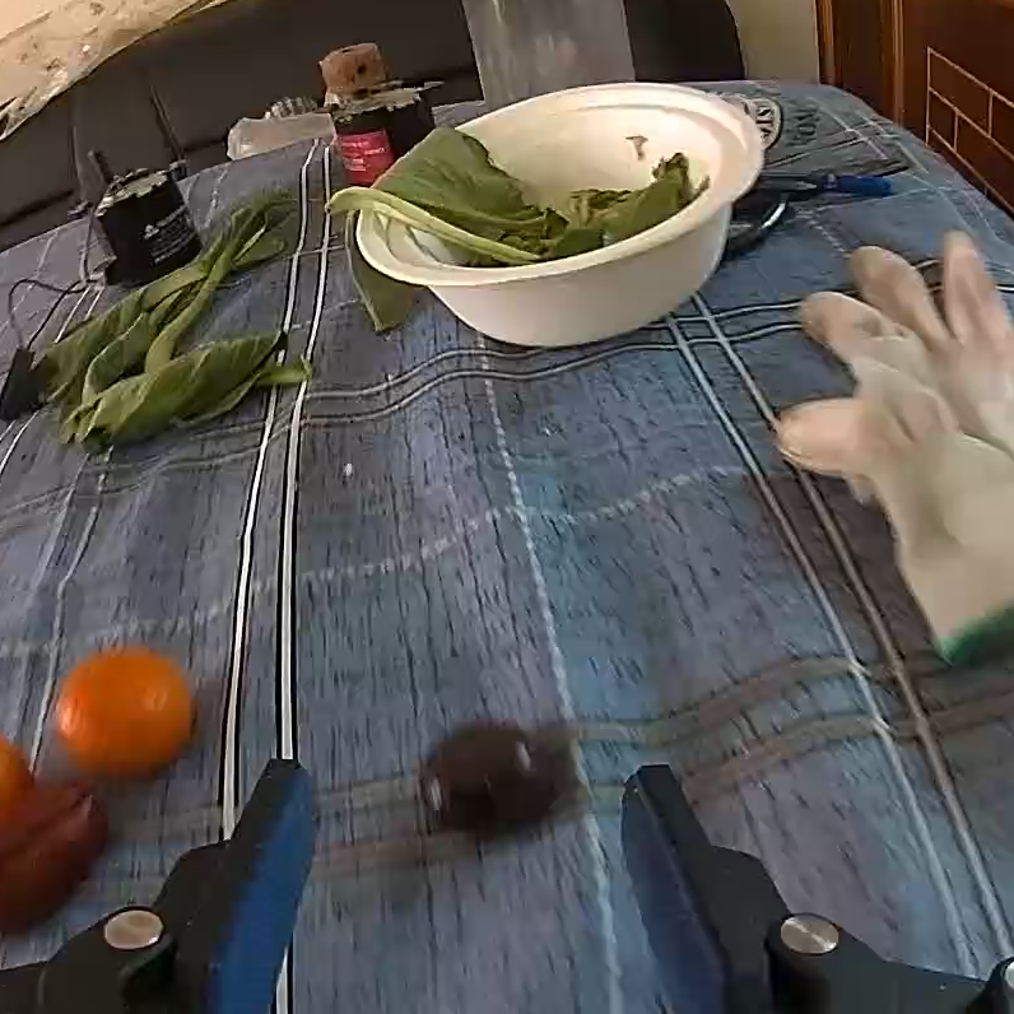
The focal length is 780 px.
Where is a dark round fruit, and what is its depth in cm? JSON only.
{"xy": [492, 777], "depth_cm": 15.1}
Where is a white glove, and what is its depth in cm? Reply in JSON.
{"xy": [959, 421], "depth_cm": 17.7}
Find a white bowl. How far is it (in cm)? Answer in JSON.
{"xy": [599, 133], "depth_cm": 28.7}
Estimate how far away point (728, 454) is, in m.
0.213
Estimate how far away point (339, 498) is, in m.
0.241
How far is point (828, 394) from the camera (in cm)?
22.3
